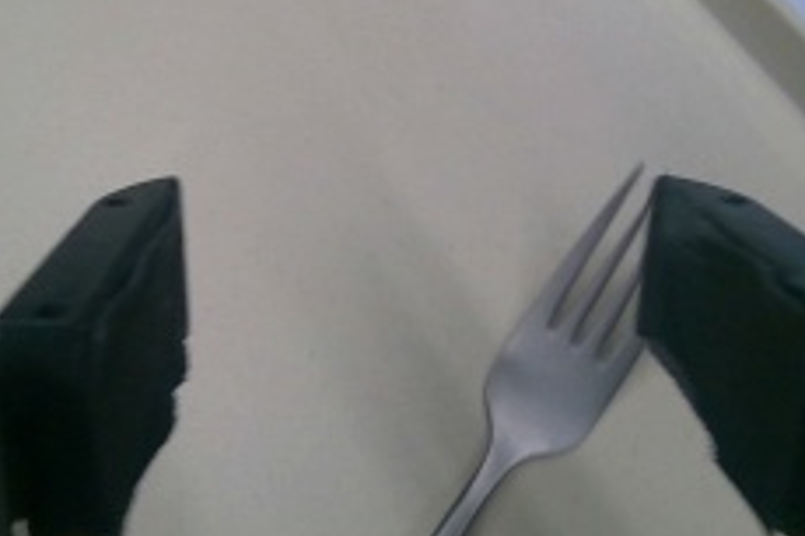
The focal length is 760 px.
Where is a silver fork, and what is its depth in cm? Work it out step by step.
Position in the image: (572, 352)
Opposite edges: (491, 370), (588, 433)
Apparent size = √((588 - 491)² + (433 - 370)²) = 116 px
Physical size ≈ 2.4 cm
Distance = focal length · physical size / apparent size = 760 · 2.4 / 116 = 15.7 cm
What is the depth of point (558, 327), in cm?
16.9
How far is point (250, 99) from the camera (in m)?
0.201
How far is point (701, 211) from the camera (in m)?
0.087
